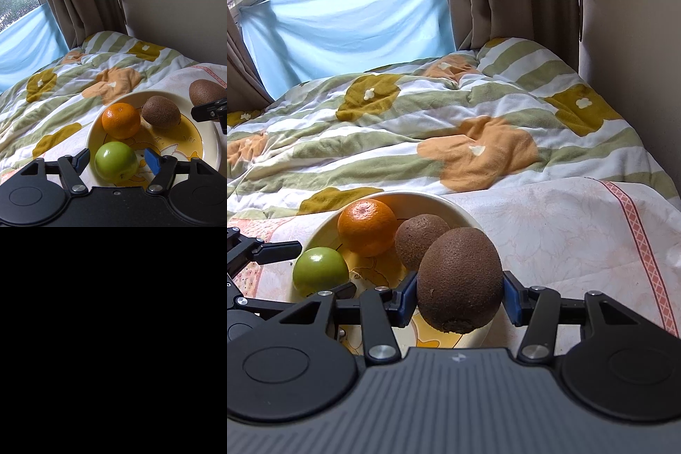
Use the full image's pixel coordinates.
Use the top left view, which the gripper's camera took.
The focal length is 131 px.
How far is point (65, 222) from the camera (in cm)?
3.8
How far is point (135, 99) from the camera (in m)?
0.233
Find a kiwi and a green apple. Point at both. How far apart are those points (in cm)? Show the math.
Kiwi: at (161, 111), depth ≈ 18.4 cm
Green apple: at (115, 164), depth ≈ 14.4 cm
Offset in the image plane ≈ 9.1 cm
Depth offset = 18.4 − 14.4 = 4.0 cm
Total distance = √(offset in the image plane² + depth offset²) = √(9.1² + 4.0²) = 9.9 cm
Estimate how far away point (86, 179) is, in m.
0.189
